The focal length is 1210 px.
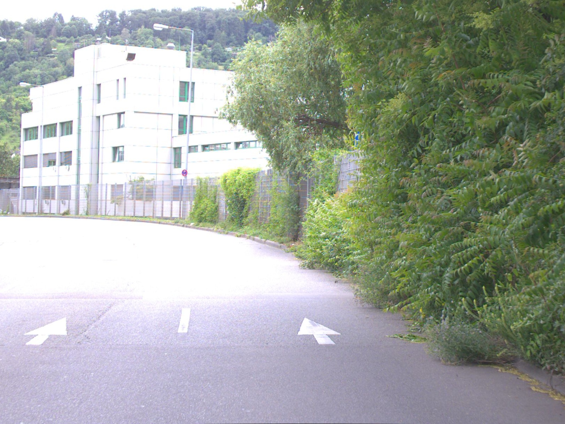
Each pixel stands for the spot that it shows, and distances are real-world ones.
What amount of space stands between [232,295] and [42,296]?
308 cm

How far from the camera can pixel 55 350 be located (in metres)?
12.6

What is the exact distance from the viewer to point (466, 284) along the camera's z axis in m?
12.3

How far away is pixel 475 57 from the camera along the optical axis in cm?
1228

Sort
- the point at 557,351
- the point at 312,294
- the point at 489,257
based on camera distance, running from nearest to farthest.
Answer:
the point at 557,351
the point at 489,257
the point at 312,294

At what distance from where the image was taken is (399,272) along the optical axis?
15417 mm

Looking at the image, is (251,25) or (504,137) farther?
(251,25)

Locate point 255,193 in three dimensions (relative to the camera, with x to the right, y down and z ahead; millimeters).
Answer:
(-1134, -758, 51067)

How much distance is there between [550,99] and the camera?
1046 cm

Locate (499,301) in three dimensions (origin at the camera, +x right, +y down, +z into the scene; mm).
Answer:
(2128, 876, 11843)

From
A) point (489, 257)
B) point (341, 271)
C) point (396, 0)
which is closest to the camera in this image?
point (489, 257)

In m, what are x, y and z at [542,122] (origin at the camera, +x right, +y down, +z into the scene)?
(2.27, -0.78, 10.56)

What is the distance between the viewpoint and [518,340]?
33.6ft

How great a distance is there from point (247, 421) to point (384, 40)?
7464 millimetres

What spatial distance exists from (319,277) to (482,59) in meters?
13.1

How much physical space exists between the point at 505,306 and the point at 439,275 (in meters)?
1.24

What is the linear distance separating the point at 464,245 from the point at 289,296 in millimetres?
8687

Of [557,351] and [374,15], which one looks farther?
[374,15]

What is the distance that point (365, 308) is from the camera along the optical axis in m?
17.6

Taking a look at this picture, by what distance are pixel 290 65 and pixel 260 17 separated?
65.0 ft

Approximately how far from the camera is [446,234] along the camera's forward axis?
13.0 m

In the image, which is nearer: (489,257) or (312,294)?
(489,257)

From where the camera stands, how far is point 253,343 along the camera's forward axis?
13491mm
